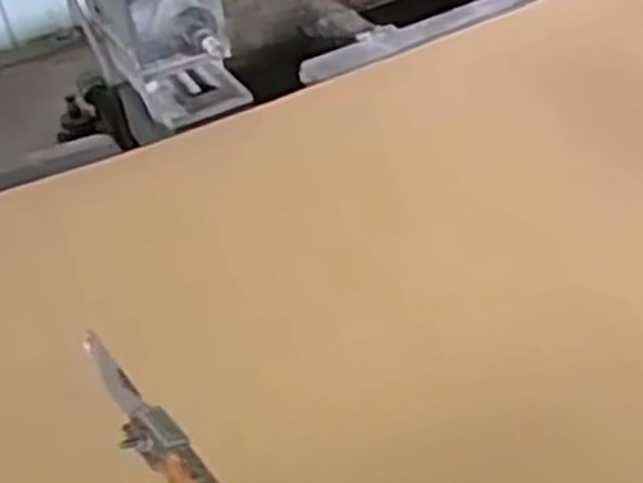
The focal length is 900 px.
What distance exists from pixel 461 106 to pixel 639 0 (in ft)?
1.188

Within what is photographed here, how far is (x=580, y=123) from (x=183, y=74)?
0.619m

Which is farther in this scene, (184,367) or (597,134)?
(597,134)

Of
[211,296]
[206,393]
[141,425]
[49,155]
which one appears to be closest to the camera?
[141,425]

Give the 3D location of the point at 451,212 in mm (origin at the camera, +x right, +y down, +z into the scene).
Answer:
(122, -27, 839)

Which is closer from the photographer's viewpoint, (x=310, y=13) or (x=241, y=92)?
(x=241, y=92)

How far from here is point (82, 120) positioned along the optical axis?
226.3 centimetres

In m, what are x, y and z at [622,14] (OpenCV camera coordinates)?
(0.492, -0.372, 1.457)

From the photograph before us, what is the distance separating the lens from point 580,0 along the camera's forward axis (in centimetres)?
147.2

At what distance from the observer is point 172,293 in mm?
842

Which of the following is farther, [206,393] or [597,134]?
[597,134]

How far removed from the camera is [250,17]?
1657 millimetres

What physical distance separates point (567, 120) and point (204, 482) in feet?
3.425

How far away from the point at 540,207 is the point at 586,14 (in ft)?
2.382

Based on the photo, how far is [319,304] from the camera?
2.440 ft

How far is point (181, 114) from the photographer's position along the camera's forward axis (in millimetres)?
1361

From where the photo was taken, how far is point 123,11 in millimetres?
1330

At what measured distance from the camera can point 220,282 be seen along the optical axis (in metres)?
0.838

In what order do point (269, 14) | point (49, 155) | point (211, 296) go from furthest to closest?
point (269, 14), point (49, 155), point (211, 296)

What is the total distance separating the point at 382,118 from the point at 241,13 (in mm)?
434

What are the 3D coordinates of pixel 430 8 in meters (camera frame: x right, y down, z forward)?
(0.245, -0.523, 2.016)

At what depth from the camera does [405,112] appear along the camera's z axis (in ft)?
4.523

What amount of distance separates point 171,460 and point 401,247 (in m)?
0.359
